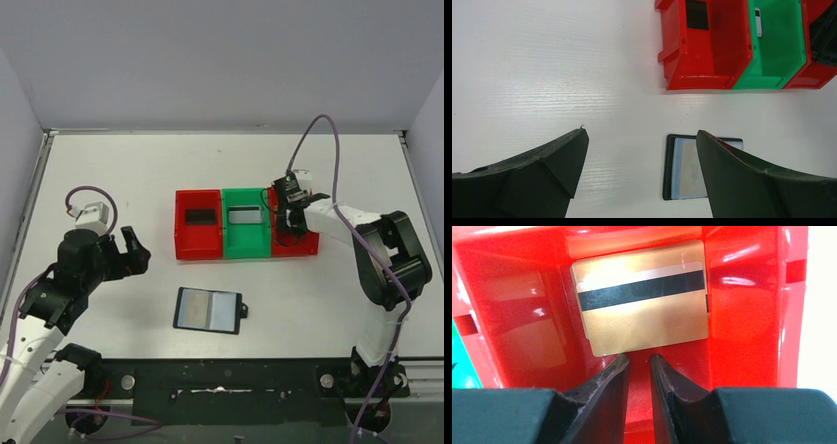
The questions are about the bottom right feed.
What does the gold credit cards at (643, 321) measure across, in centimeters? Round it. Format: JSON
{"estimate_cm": 9}
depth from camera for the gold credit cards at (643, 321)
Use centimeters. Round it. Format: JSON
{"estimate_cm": 14}
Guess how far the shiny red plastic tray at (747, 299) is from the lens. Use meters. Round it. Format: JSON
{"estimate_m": 0.11}
